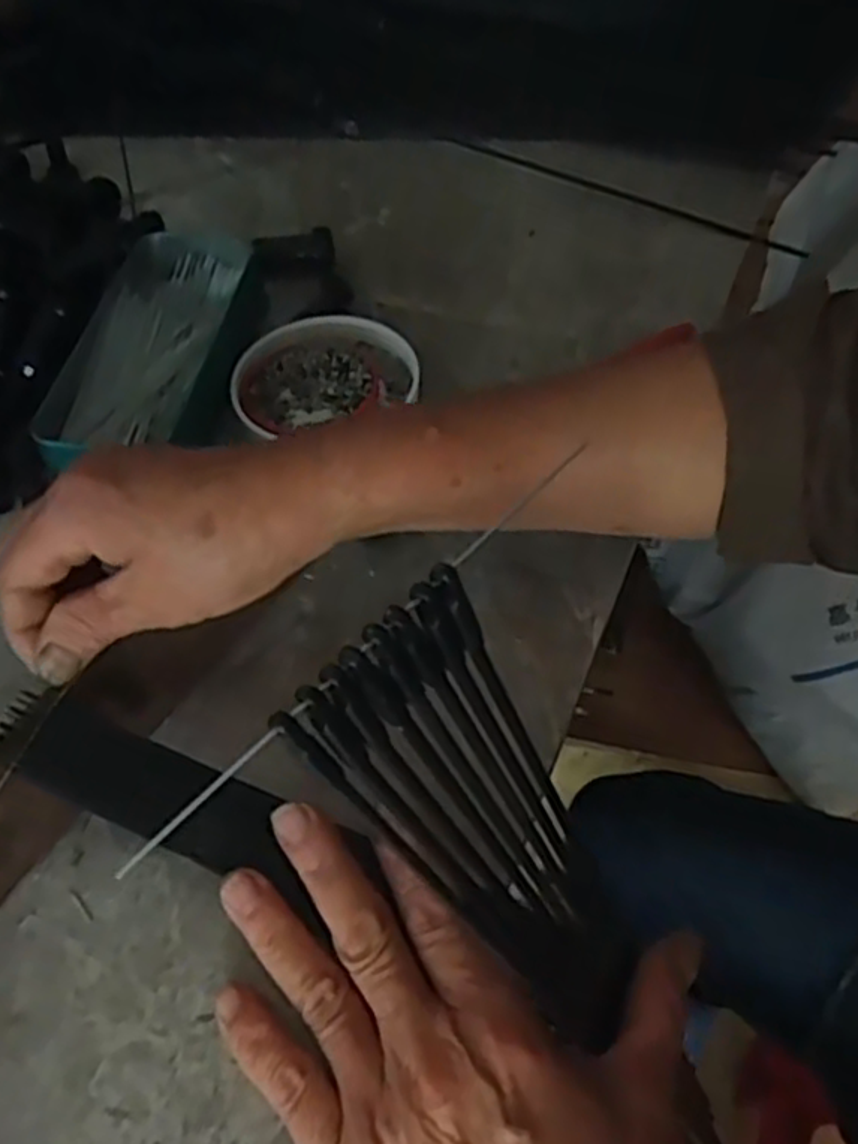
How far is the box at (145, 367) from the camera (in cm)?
45.6
